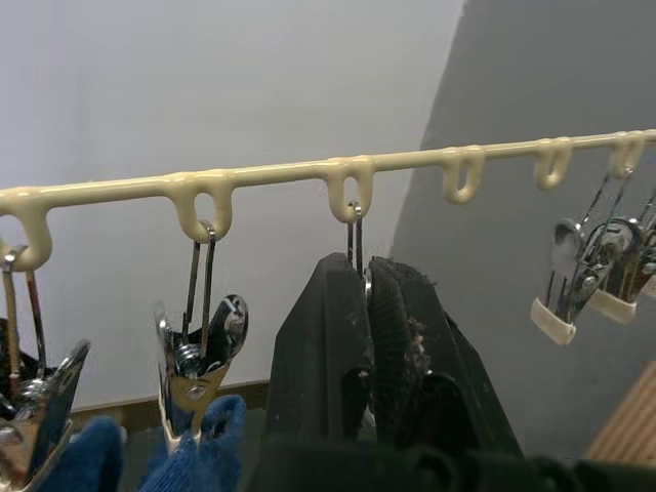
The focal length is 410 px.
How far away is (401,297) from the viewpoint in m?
0.077

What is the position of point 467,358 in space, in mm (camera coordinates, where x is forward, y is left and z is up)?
(70, -25, -20)

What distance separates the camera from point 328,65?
630 millimetres

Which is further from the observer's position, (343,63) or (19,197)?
(343,63)

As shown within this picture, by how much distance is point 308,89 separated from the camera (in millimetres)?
637

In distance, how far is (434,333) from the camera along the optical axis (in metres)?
0.070

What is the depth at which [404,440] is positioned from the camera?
66 mm

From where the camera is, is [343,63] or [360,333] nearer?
[360,333]

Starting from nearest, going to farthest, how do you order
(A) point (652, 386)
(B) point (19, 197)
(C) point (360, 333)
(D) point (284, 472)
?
(D) point (284, 472) → (C) point (360, 333) → (B) point (19, 197) → (A) point (652, 386)

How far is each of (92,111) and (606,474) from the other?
0.637 meters

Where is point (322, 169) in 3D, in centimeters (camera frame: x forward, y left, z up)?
(11.9, 0.2, 2.2)

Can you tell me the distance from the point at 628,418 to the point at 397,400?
449mm

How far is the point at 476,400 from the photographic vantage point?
0.062 metres

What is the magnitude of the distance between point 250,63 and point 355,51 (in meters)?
0.169

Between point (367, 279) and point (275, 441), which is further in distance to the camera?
point (367, 279)

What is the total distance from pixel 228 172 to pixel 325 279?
0.050 m

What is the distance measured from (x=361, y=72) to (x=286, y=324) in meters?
0.662

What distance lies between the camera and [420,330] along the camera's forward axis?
0.231 feet

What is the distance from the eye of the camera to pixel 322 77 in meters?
0.638

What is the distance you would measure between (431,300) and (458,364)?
1.5 centimetres

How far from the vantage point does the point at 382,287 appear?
83mm

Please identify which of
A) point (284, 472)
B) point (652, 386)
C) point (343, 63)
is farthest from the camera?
point (343, 63)

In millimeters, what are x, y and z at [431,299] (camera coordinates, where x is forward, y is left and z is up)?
(78, -20, -11)
